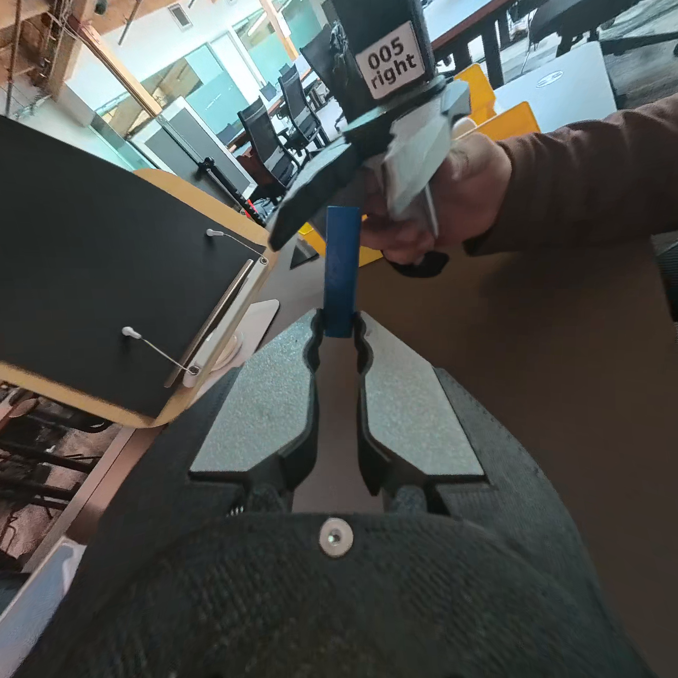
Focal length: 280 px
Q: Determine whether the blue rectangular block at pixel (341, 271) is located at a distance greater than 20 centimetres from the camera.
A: nope
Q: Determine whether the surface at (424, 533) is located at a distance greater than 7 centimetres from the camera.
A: nope
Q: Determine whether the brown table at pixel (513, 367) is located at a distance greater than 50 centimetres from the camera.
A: nope
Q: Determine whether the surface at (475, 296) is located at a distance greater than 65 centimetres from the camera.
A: nope
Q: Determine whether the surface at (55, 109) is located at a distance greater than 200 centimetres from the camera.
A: yep
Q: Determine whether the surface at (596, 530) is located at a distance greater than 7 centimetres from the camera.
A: yep
